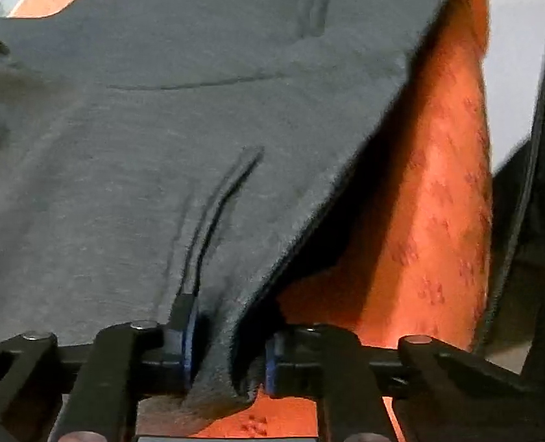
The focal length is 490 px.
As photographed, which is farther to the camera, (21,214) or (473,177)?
(21,214)

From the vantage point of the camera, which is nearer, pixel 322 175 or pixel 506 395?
pixel 506 395

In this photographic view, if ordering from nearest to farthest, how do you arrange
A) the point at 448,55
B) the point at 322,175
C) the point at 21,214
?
the point at 322,175, the point at 448,55, the point at 21,214

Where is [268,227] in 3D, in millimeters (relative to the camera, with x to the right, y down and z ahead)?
(-2, 3, 196)

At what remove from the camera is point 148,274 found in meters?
0.215

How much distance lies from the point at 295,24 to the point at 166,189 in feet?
0.413

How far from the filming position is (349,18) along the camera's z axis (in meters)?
0.256

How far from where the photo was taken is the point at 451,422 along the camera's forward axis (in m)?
0.068

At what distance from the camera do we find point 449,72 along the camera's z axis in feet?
0.770

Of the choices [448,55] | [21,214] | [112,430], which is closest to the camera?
[112,430]

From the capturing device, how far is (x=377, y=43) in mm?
237

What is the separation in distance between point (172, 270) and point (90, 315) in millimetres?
49

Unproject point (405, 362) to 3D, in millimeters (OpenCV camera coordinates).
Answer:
(27, 28, 92)

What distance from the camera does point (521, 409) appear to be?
0.069 meters

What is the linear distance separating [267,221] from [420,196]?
6.6cm

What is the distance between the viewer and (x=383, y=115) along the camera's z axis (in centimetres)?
20.7

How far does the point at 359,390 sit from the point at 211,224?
14.3 cm

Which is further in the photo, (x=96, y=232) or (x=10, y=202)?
(x=10, y=202)

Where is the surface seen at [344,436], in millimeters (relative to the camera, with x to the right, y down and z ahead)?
(11, 31, 65)

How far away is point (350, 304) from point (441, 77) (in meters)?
0.129

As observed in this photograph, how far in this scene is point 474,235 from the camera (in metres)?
0.193

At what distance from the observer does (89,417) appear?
2.55 inches

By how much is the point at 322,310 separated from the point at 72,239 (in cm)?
14.3
